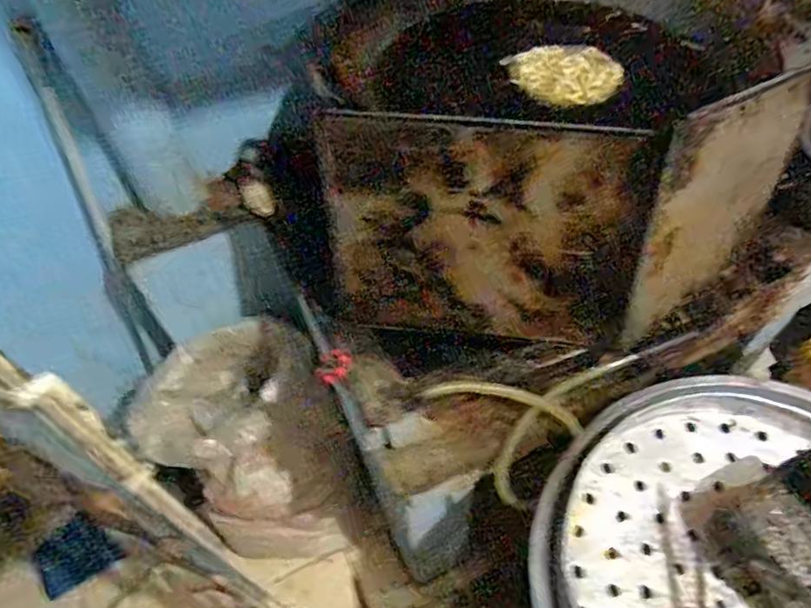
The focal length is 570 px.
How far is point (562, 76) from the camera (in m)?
0.947
